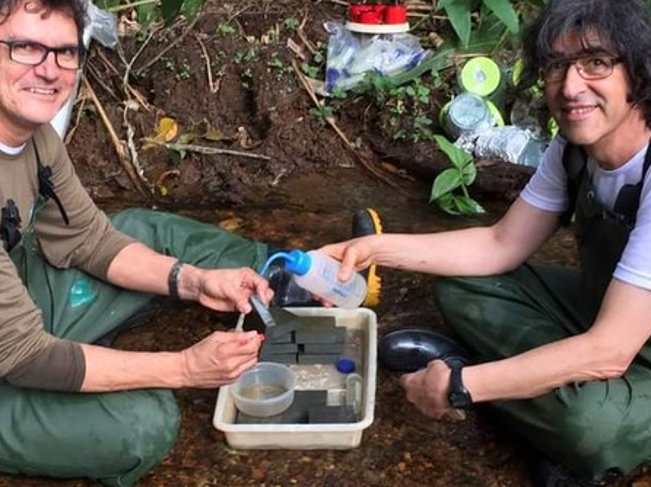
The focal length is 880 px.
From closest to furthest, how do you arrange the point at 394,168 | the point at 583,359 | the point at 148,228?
the point at 583,359 < the point at 148,228 < the point at 394,168

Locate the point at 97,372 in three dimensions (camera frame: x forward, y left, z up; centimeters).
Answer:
(217, 56, -32)

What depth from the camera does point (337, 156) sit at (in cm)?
427

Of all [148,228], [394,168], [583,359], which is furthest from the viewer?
[394,168]

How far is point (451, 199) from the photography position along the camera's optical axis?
3857 mm

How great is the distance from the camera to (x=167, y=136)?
4255 mm

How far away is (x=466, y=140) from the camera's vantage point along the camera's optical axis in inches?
161

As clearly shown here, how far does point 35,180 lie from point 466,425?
1418 millimetres

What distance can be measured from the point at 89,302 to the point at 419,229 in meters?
1.50

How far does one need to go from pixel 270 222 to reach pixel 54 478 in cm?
173

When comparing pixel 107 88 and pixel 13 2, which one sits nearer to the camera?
pixel 13 2

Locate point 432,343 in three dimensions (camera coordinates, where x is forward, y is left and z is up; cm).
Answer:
(280, -34, -32)

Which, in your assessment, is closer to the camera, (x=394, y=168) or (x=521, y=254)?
(x=521, y=254)

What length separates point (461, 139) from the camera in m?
4.10

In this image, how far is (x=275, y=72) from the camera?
4.37 m

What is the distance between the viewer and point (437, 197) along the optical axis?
3788mm

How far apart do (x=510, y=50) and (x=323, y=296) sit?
7.25ft

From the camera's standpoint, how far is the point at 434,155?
4.10 metres

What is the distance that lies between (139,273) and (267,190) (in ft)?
4.57

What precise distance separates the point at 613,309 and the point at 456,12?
2.54m

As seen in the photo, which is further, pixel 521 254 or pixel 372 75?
pixel 372 75

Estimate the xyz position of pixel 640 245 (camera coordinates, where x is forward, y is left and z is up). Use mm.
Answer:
(2041, -724, -5)

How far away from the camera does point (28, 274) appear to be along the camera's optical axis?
8.73 ft
